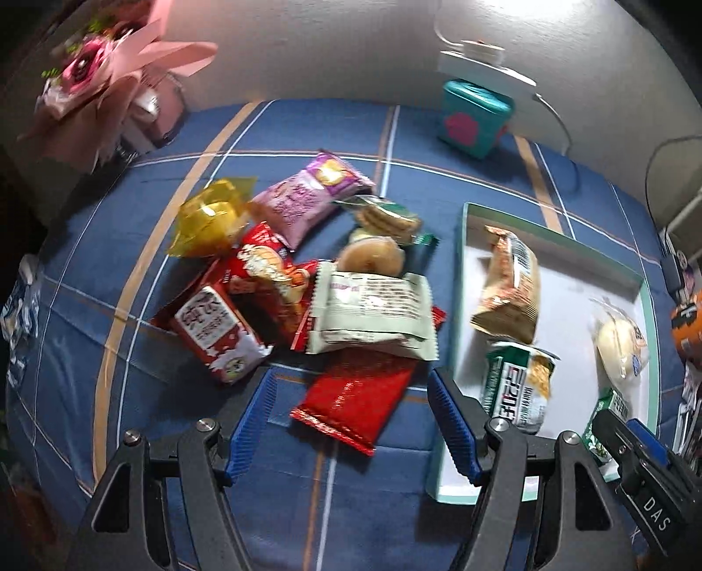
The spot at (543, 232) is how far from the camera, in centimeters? About 20.3 centimeters.
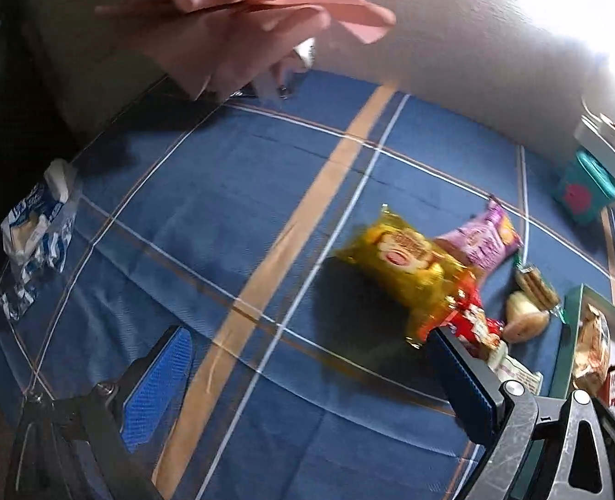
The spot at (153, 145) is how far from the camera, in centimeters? About 32.8 centimeters.
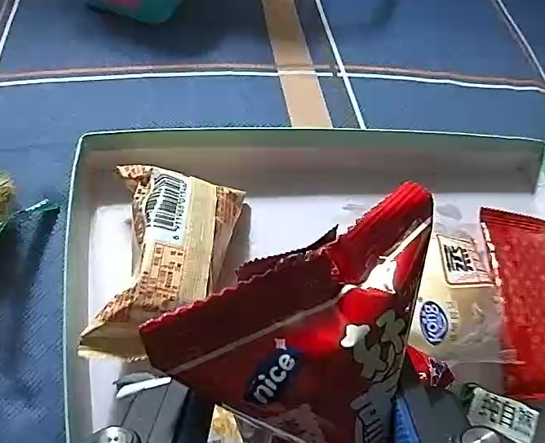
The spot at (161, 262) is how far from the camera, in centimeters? About 19.8 centimeters.
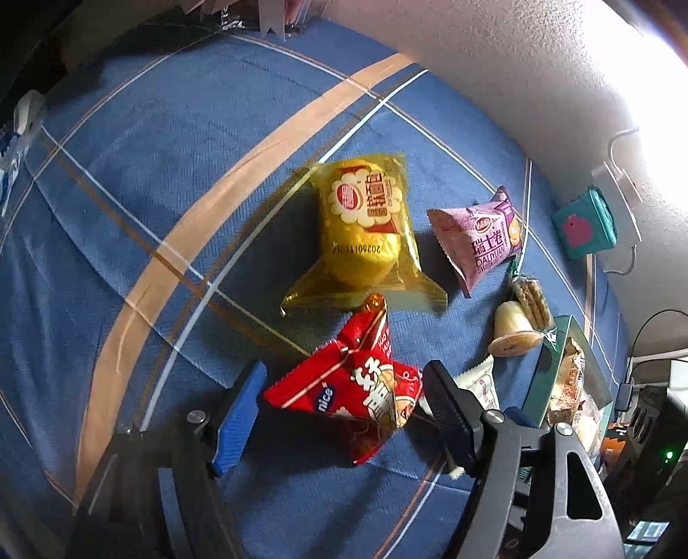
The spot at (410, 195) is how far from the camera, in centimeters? About 19.0 centimeters.
